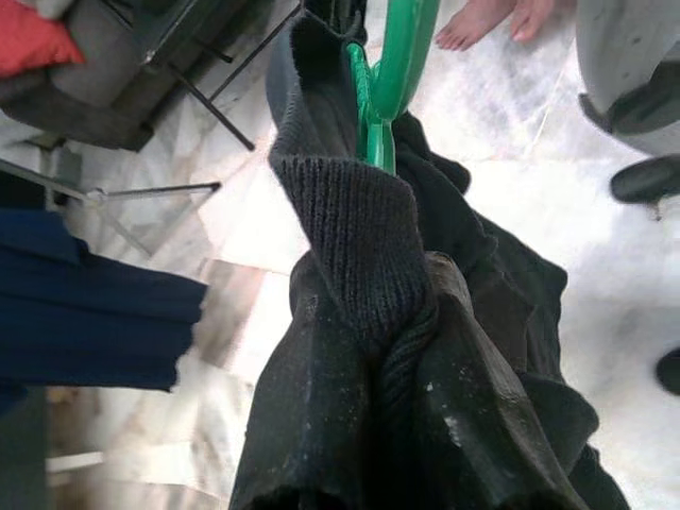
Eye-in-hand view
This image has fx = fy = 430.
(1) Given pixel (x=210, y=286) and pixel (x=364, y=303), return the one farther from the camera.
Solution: Pixel (x=210, y=286)
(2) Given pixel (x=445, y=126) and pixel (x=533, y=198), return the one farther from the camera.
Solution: Pixel (x=445, y=126)
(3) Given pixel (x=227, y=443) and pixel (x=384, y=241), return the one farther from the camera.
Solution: Pixel (x=227, y=443)
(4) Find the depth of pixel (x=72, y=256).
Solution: 87.3cm
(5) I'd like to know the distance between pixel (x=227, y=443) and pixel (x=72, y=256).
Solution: 57.4cm
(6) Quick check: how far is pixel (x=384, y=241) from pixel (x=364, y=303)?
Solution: 0.9cm
